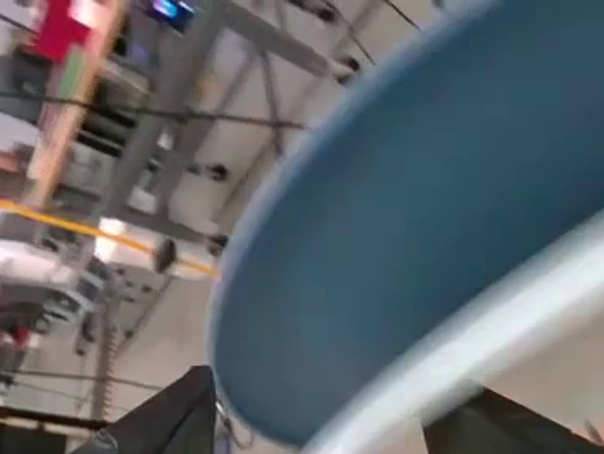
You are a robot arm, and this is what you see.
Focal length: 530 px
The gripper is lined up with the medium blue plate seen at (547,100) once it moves 5.4 centimetres right and 5.7 centimetres up.
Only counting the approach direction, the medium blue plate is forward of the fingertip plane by 3.9 centimetres.
